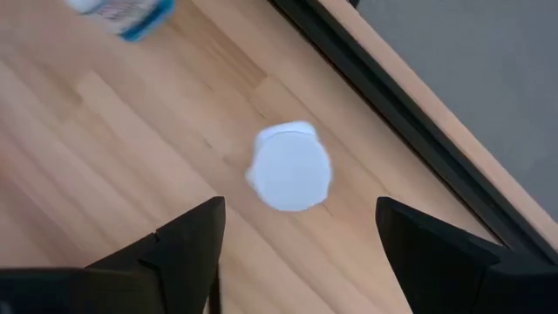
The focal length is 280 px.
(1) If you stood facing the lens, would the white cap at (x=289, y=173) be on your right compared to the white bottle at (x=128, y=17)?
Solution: no
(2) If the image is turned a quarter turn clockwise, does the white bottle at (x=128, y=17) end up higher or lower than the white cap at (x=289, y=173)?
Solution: higher
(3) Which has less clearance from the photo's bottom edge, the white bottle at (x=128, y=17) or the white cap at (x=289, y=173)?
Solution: the white cap
